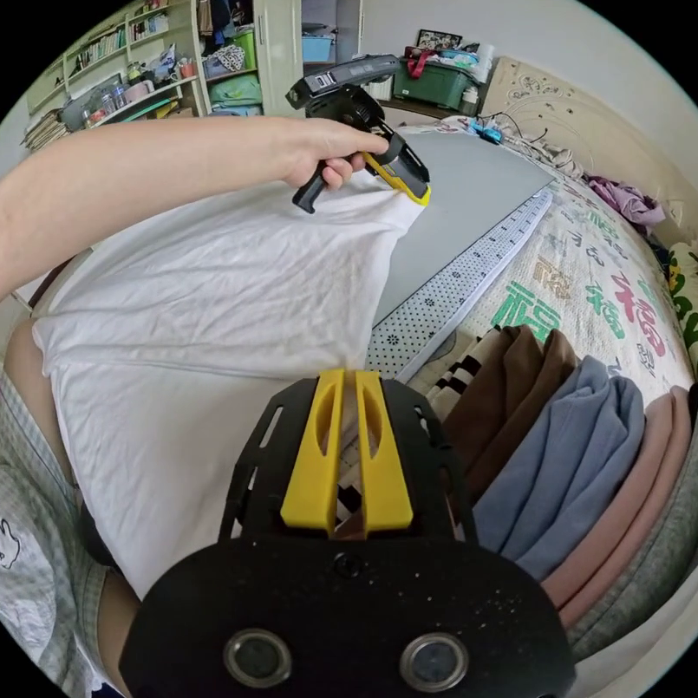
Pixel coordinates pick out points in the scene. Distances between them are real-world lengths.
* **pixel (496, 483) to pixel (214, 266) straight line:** 41.1 cm
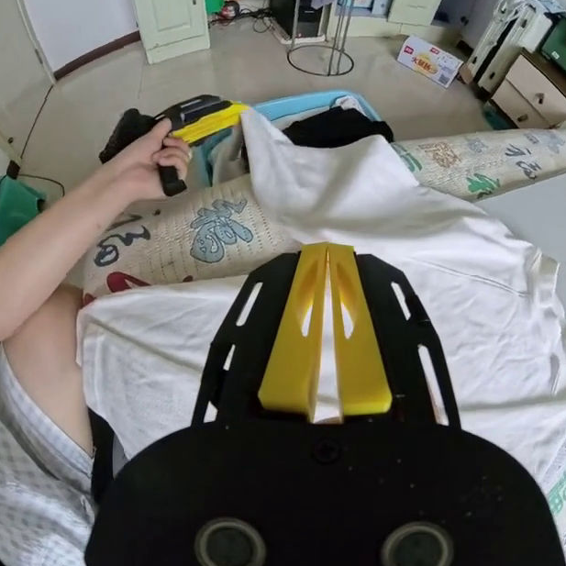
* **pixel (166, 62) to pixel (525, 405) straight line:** 259.3 cm
